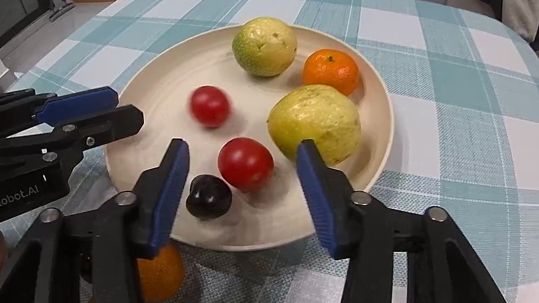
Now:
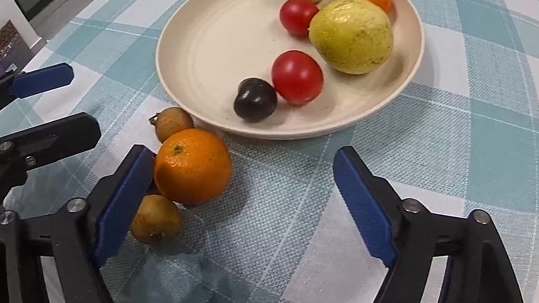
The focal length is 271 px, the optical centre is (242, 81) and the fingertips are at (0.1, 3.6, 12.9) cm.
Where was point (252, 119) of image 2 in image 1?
[205, 218]
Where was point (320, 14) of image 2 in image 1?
[281, 107]
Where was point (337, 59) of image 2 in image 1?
[297, 158]
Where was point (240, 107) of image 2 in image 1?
[193, 206]
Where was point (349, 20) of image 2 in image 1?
[314, 121]
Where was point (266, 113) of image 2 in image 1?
[219, 211]
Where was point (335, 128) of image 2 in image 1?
[286, 243]
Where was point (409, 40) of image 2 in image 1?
[378, 122]
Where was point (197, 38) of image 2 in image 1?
[149, 113]
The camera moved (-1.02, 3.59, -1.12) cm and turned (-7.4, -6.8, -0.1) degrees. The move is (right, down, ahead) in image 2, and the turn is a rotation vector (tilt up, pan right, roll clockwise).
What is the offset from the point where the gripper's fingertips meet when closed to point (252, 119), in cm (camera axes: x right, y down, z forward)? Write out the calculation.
In image 1: (205, 218)
Lens distortion: too large to triangulate
Depth ≈ 15.2 cm
Right of the camera = (x - centre x) × depth / focal length = (252 - 242) × 15.2 / 271 = 0.6 cm
Down from the camera = (y - centre y) × depth / focal length = (119 - 81) × 15.2 / 271 = 2.1 cm
Offset = (right, down, depth) - fingertips = (0.6, 2.1, 15.2) - (0.1, 3.6, 12.9) = (0.5, -1.5, 2.3) cm
Between the fingers? no
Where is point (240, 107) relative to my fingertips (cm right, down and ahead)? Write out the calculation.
In image 1: (193, 206)
Lens distortion: too large to triangulate
Depth ≈ 15.1 cm
Right of the camera = (x - centre x) × depth / focal length = (240 - 242) × 15.1 / 271 = -0.1 cm
Down from the camera = (y - centre y) × depth / focal length = (107 - 81) × 15.1 / 271 = 1.4 cm
Offset = (right, down, depth) - fingertips = (-0.1, 1.4, 15.1) - (0.1, 3.6, 12.9) = (-0.2, -2.2, 2.2) cm
Between the fingers? no
